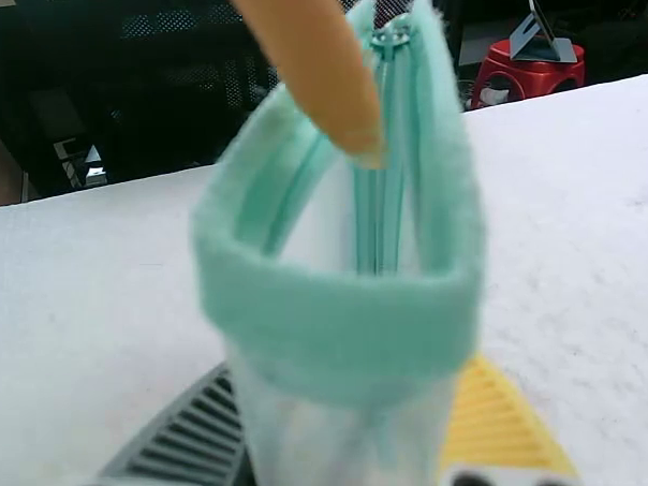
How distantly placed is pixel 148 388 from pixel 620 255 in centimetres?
33.6

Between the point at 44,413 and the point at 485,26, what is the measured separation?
2.432m

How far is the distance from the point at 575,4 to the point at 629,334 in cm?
225.9

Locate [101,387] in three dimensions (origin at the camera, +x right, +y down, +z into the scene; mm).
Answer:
(-130, 84, 285)

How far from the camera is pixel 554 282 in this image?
33.6 cm

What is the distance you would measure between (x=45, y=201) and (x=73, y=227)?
0.058 metres

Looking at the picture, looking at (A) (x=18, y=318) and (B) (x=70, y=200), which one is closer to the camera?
(A) (x=18, y=318)

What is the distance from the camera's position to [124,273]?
0.360 meters

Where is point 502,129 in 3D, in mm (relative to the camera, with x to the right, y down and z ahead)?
(189, -120, 511)

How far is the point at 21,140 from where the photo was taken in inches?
53.87

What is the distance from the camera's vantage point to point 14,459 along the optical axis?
25.4 cm

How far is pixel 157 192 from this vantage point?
1.444 feet

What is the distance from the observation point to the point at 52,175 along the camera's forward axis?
59.47 inches

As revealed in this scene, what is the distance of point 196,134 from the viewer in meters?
0.625

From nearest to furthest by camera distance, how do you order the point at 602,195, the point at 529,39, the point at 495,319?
the point at 495,319, the point at 602,195, the point at 529,39

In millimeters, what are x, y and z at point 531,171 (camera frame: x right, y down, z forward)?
(192, -67, 448)

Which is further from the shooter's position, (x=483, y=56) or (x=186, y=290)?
(x=483, y=56)

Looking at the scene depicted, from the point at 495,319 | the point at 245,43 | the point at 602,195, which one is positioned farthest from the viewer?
the point at 245,43

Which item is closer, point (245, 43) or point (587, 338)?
point (587, 338)

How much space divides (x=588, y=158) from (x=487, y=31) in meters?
2.081

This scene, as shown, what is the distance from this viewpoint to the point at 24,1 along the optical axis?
17.71 inches

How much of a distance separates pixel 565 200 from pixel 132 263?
35.6 cm

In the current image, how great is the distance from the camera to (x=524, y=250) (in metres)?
0.364
